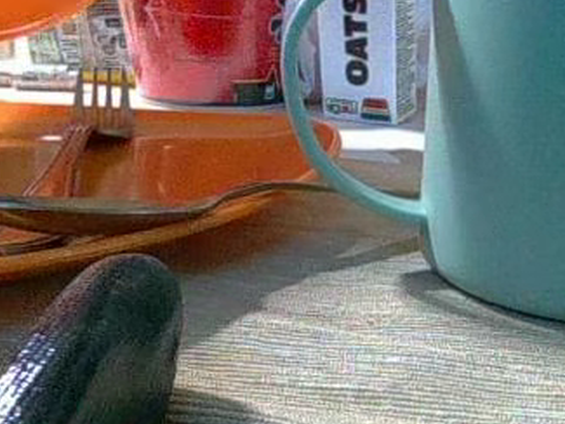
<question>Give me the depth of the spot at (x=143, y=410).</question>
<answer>8 centimeters.</answer>
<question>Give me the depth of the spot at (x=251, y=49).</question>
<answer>45 centimeters.</answer>
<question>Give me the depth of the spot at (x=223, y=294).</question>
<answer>15 centimeters.</answer>
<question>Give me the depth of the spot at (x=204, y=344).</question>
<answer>13 centimeters.</answer>
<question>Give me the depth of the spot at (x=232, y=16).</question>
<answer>44 centimeters.</answer>
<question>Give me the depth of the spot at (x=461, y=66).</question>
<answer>15 centimeters.</answer>
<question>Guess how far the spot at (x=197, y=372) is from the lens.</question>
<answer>The spot at (x=197, y=372) sits about 12 centimeters away.</answer>
